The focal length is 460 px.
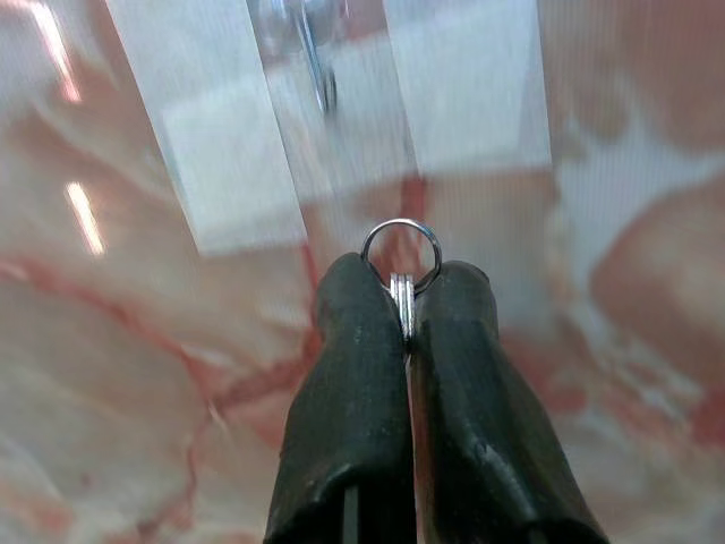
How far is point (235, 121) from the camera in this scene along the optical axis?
119 millimetres

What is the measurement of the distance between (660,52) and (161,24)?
0.118m

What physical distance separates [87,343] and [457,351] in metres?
0.138

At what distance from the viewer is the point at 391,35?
4.25 inches

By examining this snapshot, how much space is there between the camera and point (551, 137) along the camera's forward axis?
11.6cm

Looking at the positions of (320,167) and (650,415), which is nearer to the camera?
(320,167)

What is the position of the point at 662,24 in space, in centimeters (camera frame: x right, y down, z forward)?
(6.5, -5.5, 10.5)

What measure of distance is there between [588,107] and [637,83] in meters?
0.012

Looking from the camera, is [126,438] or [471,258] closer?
[471,258]

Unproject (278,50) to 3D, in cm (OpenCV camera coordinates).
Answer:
(-2.3, -5.3, 11.1)

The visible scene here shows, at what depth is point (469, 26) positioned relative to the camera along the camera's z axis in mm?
107

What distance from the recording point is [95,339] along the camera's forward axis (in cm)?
15.1

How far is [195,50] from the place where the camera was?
11.2 cm

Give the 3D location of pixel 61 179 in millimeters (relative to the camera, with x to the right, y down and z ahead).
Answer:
(-88, -25, 129)

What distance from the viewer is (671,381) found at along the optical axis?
0.145 meters

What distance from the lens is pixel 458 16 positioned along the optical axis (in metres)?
0.106

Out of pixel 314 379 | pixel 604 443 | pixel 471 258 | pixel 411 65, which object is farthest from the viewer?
pixel 604 443

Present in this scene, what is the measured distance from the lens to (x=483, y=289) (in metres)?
0.100

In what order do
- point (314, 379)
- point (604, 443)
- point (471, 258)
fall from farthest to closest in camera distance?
point (604, 443) → point (471, 258) → point (314, 379)

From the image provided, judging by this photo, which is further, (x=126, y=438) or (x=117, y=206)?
(x=126, y=438)

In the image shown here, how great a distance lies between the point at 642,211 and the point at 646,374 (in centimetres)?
5.5

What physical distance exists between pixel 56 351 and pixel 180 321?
49 mm

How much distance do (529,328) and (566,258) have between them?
24mm
